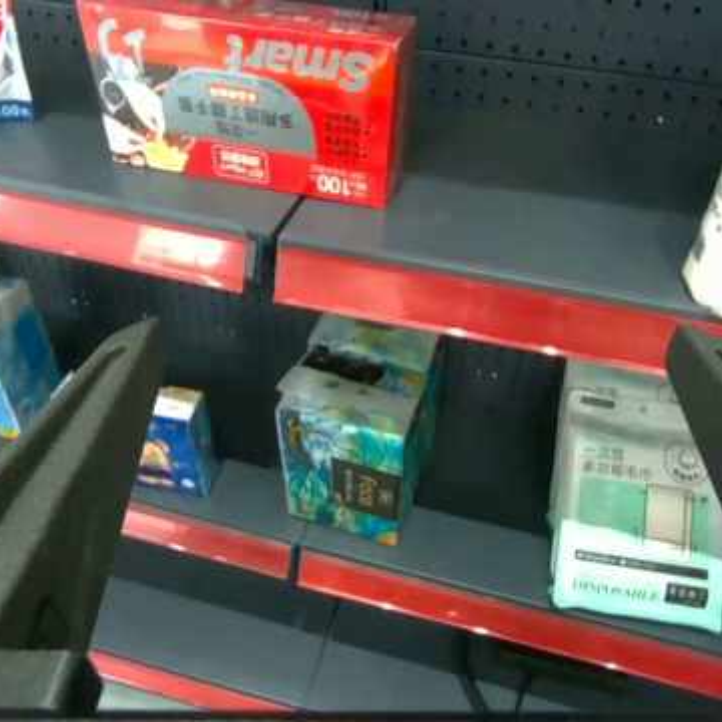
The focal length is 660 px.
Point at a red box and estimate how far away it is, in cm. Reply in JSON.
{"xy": [253, 89], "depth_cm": 45.9}
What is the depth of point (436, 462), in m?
0.785
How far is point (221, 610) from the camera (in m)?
0.967
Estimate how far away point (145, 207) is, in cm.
46.9
